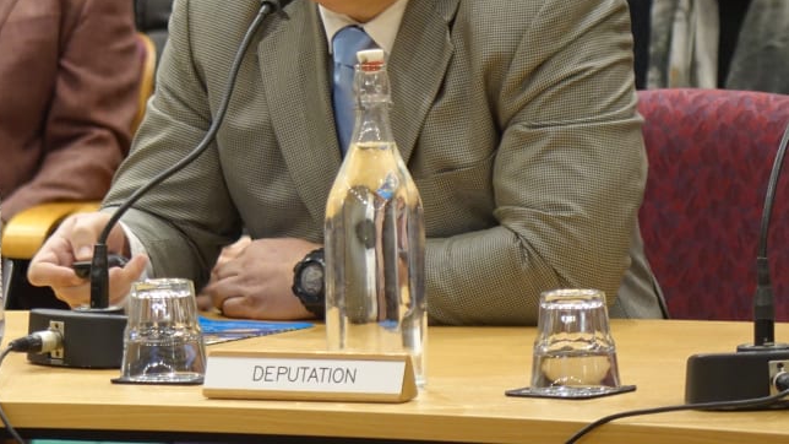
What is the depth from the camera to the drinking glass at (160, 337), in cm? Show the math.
Edge pixels: (160, 278), (160, 385)
Real size across the view ≈ 10.3 cm
Apparent size = 385 − 278 = 107 px
Focal length ≈ 3710 px
Depth = focal length × real size / apparent size = 3710 × 10.3 / 107 = 357.1 cm
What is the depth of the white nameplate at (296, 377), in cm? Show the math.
Edge pixels: (204, 374), (416, 378)
Real size across the view ≈ 18.8 cm
Apparent size = √((416 − 204)² + (378 − 374)²) = 212 px
Depth = focal length × real size / apparent size = 3710 × 18.8 / 212 = 329.0 cm
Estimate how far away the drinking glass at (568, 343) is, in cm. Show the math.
Edge pixels: (573, 288), (573, 398)
Real size across the view ≈ 9.8 cm
Apparent size = 398 − 288 = 110 px
Depth = focal length × real size / apparent size = 3710 × 9.8 / 110 = 330.5 cm
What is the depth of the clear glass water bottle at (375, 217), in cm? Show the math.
Edge pixels: (375, 49), (375, 353)
Real size across the view ≈ 28.9 cm
Apparent size = 353 − 49 = 304 px
Depth = focal length × real size / apparent size = 3710 × 28.9 / 304 = 352.7 cm
